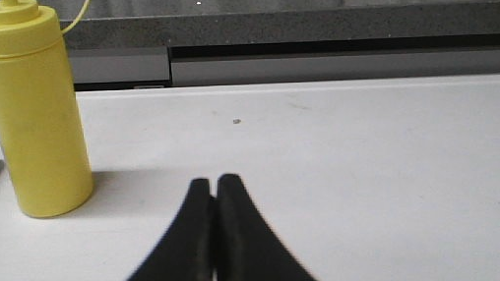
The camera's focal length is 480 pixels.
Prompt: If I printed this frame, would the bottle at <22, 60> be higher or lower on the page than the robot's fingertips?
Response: higher

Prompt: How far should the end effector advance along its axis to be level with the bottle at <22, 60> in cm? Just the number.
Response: 22.2

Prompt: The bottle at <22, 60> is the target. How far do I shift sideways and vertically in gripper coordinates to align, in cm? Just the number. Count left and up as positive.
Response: [+13.8, -3.4]

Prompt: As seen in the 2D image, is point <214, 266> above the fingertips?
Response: no

